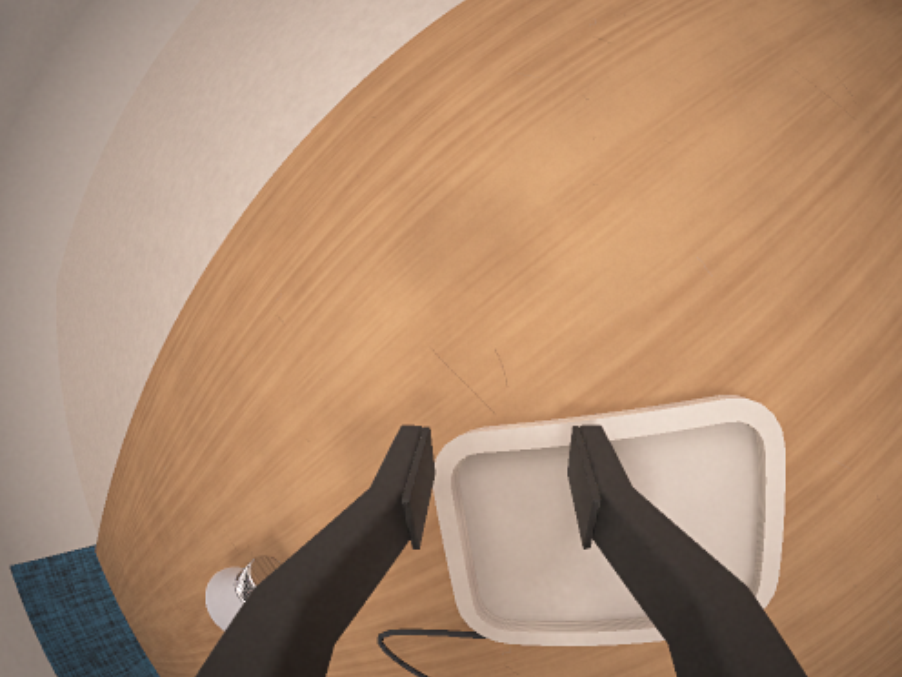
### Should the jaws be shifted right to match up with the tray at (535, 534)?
yes

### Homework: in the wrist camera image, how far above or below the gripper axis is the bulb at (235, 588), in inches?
down 4.1

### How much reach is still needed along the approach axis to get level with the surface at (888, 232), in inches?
0.4

